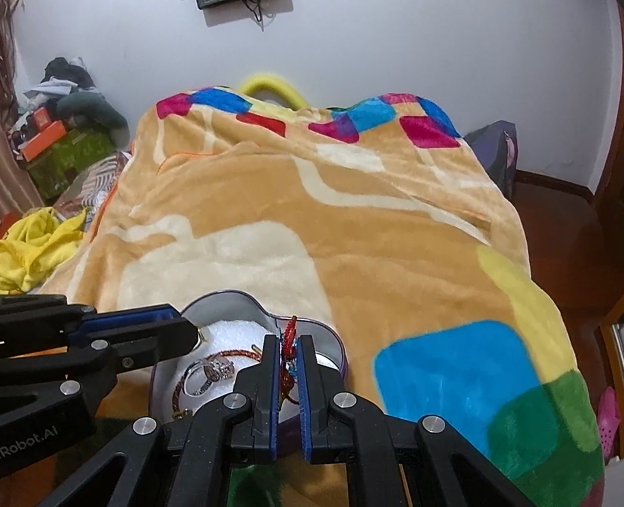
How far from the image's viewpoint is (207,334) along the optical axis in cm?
15.6

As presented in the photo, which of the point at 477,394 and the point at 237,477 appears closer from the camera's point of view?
the point at 237,477

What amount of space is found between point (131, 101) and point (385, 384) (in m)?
1.82

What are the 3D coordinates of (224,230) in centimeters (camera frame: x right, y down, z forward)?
(-7.7, -2.1, 24.6)

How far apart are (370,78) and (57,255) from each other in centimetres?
135.1

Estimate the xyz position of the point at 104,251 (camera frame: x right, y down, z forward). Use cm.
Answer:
(-21.0, -0.6, 23.8)

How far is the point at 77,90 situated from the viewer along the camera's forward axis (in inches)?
40.02

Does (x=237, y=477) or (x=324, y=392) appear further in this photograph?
(x=237, y=477)

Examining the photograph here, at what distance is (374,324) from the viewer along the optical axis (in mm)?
171

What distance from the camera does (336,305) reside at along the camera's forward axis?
0.18 metres

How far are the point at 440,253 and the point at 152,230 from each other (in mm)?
269

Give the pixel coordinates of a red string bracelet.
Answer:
[290,334]

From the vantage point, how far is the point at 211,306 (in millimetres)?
164

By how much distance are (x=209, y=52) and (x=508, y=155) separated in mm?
1452

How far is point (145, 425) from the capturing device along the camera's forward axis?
57 mm

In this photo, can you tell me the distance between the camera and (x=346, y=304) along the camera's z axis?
0.18m

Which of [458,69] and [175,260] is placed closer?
[175,260]

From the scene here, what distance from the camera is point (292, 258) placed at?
22.2cm
